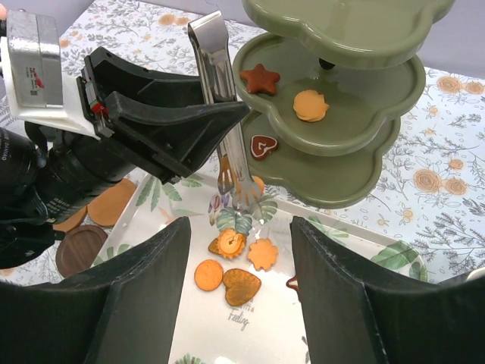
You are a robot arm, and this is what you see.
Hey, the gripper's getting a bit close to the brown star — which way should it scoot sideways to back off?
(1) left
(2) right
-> (1) left
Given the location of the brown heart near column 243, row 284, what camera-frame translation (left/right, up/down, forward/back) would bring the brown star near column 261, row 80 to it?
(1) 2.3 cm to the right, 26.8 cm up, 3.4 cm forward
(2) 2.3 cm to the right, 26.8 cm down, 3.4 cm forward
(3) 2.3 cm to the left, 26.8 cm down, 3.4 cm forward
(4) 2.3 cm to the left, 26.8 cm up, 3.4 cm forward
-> (3) 2.3 cm to the left, 26.8 cm down, 3.4 cm forward
